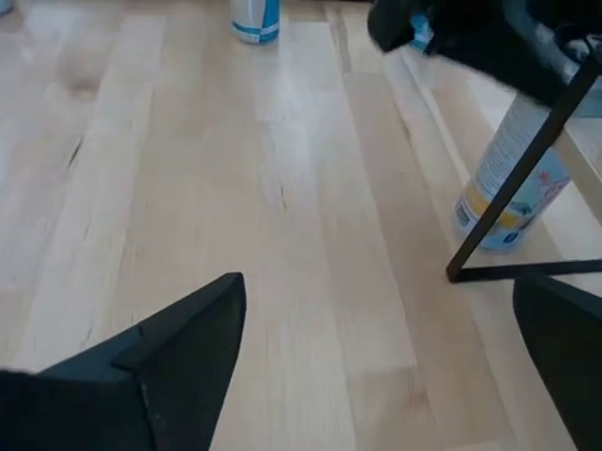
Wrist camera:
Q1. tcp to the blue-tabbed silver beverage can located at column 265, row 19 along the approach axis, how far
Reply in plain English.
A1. Still 38.4 cm.

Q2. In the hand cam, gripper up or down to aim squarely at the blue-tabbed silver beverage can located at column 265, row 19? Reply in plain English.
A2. Up.

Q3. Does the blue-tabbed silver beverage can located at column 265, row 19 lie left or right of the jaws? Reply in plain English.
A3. I'd say left.

